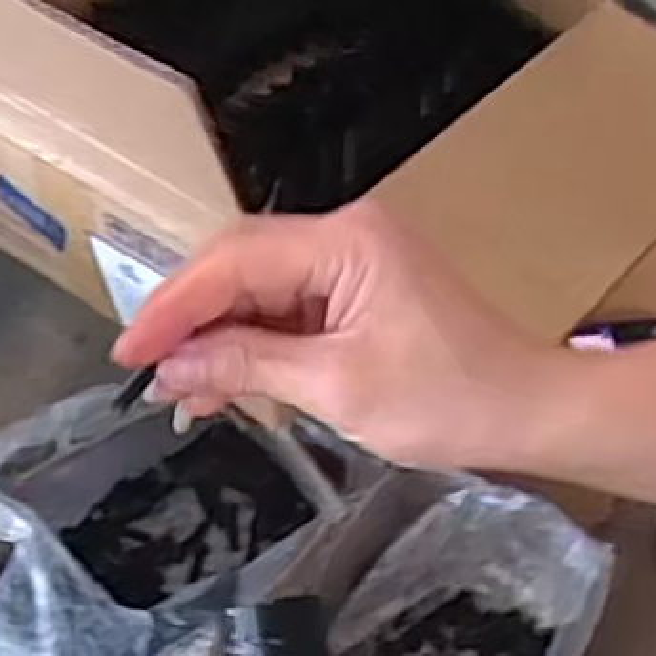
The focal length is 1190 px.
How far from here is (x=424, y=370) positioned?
37.0 cm

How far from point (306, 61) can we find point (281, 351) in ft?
1.414

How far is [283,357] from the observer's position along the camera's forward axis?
0.383 meters

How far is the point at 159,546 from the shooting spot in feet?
2.524

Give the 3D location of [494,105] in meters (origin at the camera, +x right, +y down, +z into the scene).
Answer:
(0.095, -0.126, 0.680)

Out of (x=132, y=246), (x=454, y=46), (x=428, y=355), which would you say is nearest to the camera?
(x=428, y=355)

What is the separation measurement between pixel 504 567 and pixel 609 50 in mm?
314

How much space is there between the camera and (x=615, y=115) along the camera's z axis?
68.6 centimetres

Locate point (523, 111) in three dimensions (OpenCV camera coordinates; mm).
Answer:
(111, -122, 679)

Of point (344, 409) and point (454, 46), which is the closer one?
point (344, 409)

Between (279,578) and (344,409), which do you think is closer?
(344,409)

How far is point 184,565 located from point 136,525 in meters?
0.040

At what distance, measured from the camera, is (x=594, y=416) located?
38.2 centimetres

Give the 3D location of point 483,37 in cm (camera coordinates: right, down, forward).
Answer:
(10.2, -19.0, 78.9)

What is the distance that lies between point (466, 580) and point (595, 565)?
0.091m

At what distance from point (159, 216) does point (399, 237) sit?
0.905ft

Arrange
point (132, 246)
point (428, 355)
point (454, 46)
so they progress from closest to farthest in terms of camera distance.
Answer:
point (428, 355), point (132, 246), point (454, 46)

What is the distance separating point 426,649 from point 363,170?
294 millimetres

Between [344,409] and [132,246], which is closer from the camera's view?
[344,409]

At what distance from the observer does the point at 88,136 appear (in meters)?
0.637

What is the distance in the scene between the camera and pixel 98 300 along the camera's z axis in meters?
0.777

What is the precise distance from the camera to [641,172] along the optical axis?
663 mm

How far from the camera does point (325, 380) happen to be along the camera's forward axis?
1.239 ft
